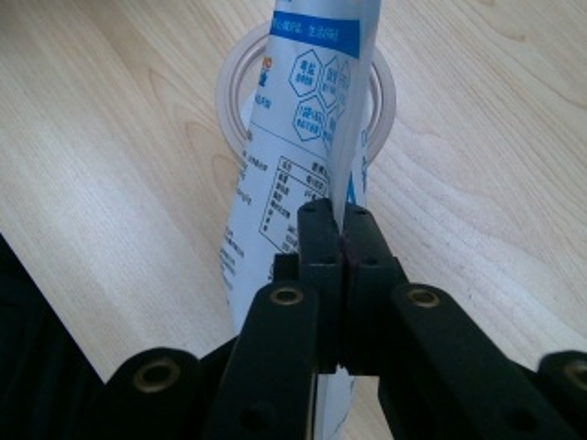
What's the as-the-crow-flies distance from the surface at column 430, row 143 to the bag seen at column 305, row 138? In millimeters, please. No need to be exact. Digits only.
Answer: 164
depth from camera for the surface at column 433, row 307
In millimeters, please. No need to be exact. Digits only.
Answer: 70
Depth of the surface at column 213, row 99 from the viewer? In millimeters, please. No need to be exact. Digits only.
Answer: 267
please estimate depth for the bag seen at column 305, row 138
In millimeters, please. No need to be exact. Digits only.
Answer: 130
Report the depth value at the surface at column 476, row 343. In millimeters, please. No need to be exact. Digits only.
Answer: 60
What's the z-distance of the surface at column 226, row 195 from the camera? In millimeters, please. No need to be exact. Digits only.
Answer: 260
How far away does the surface at column 430, row 143 sit from the point where this was shot? In millimeters, please. No need to be exact. Digits only.
Answer: 266
If I'm looking through this camera, how far away is the surface at column 57, row 154? In millimeters, please. No need to be exact. Digits only.
Answer: 262
